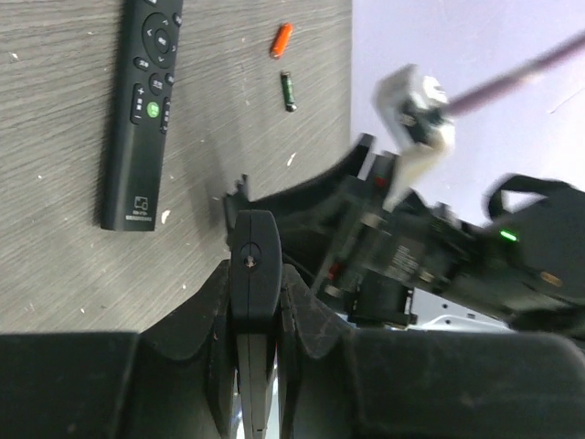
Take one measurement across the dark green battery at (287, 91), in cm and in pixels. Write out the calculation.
True size ≈ 4.2 cm
Edges: (284, 72), (291, 111)
Size in pixels = √((291 − 284)² + (111 − 72)²) = 40 px
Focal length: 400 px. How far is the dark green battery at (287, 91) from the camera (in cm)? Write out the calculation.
Depth = focal length × true size ÷ size in pixels = 400 × 4.2 ÷ 40 = 42.0 cm
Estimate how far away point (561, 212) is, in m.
0.191
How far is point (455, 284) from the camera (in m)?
0.257
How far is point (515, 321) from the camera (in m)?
0.262
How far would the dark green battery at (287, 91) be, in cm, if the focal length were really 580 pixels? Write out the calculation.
Depth = focal length × true size ÷ size in pixels = 580 × 4.2 ÷ 40 = 60.9 cm
